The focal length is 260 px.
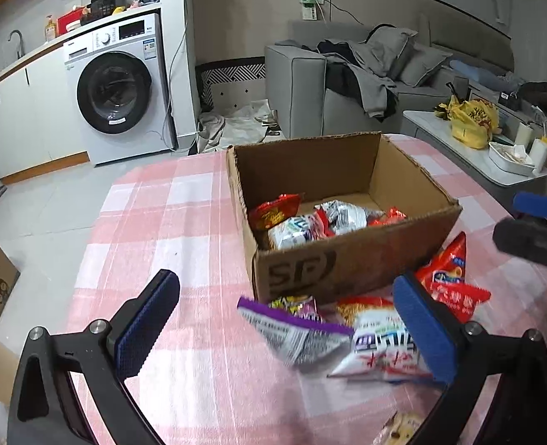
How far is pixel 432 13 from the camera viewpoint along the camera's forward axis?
6.179 feet

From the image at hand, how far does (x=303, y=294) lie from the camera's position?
1.012 feet

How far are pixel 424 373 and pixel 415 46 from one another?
106.06 inches

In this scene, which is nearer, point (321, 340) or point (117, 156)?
point (321, 340)

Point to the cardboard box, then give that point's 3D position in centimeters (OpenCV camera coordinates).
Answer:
[335, 270], at (7.0, 5.6, 28.4)

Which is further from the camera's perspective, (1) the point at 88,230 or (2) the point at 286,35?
(2) the point at 286,35

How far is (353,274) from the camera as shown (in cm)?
30.3

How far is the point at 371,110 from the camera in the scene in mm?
1729

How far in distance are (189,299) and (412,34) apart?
8.213 ft

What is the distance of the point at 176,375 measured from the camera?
0.27 metres

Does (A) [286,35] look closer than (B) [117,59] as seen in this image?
No

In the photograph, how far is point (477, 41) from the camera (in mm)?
2095

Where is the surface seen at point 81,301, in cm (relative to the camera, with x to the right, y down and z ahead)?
(-33.0, 14.4, 33.3)

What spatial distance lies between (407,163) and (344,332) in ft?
0.91

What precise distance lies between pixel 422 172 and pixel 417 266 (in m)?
0.14

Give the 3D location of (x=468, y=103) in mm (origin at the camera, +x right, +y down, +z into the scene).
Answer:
(1103, -643, 1011)

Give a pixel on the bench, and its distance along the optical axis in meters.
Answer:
(193,228), 0.467 meters

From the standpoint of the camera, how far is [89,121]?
5.404 ft

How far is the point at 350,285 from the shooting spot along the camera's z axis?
12.69 inches
